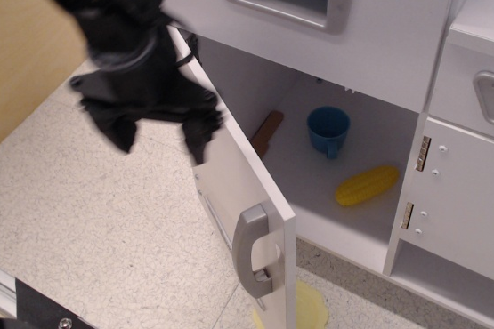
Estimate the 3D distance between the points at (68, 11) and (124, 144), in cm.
12.7
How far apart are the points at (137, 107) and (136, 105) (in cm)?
0.2
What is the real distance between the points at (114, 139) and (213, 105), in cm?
8.7
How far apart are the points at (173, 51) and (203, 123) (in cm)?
5.3
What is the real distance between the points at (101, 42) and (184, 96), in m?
0.065
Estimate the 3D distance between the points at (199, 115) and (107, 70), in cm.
6.9
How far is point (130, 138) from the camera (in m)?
0.405
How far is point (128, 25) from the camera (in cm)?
29.5
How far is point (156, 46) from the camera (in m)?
0.334
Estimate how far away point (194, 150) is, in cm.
38.0
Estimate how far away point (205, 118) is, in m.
0.359
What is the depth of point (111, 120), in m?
0.373
